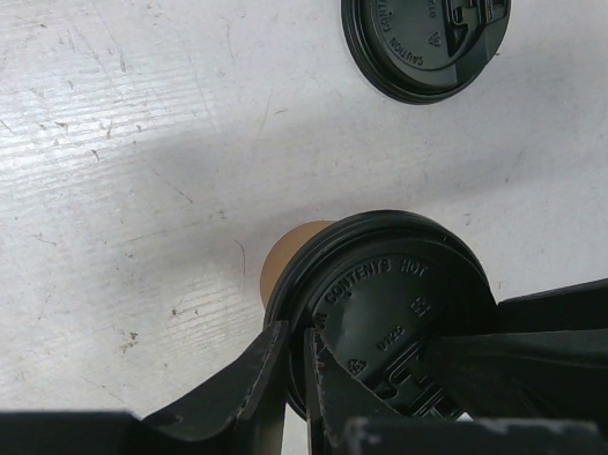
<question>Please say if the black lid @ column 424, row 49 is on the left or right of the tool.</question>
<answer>Right</answer>
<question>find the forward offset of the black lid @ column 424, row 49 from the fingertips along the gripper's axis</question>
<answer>6.1 inches</answer>
